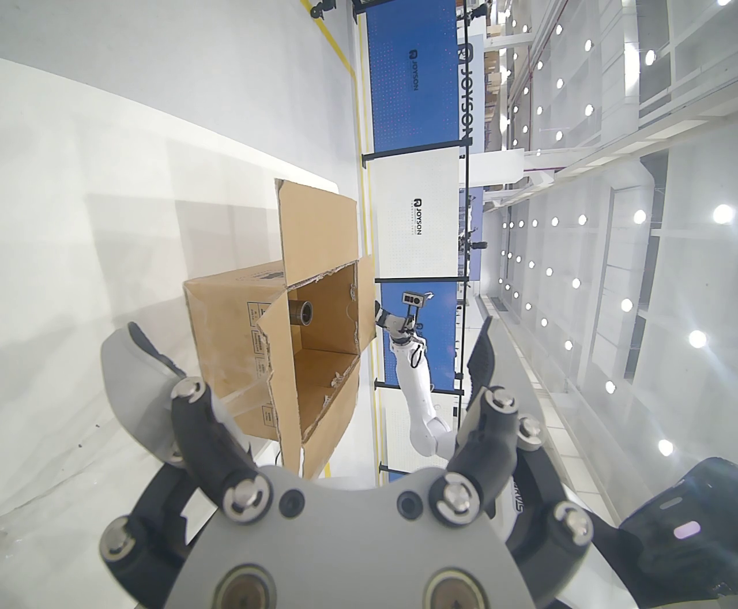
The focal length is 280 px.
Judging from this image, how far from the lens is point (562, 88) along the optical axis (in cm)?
476.9

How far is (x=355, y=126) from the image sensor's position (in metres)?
2.94

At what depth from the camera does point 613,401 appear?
14.688 ft

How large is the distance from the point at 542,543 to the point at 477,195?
209.78 inches

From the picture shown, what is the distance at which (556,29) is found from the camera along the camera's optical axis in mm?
4669

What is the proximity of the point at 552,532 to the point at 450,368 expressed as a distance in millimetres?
3704

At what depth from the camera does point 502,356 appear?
0.10 meters

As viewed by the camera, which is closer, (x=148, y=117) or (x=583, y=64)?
(x=148, y=117)

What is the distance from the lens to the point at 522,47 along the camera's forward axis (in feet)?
16.56

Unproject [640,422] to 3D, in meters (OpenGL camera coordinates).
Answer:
(4.455, -1.745, -3.926)

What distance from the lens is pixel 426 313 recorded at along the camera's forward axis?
3413 millimetres

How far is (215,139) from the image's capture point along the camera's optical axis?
0.41 meters

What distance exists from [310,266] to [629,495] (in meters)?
6.30

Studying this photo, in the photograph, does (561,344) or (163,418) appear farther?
(561,344)

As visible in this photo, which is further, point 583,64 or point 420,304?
point 583,64

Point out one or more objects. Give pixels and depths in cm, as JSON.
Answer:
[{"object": "box", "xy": [232, 323], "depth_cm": 36.0}]

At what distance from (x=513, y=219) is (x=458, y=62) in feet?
16.79

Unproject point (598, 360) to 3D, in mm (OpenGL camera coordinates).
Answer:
(4517, -931, -4864)
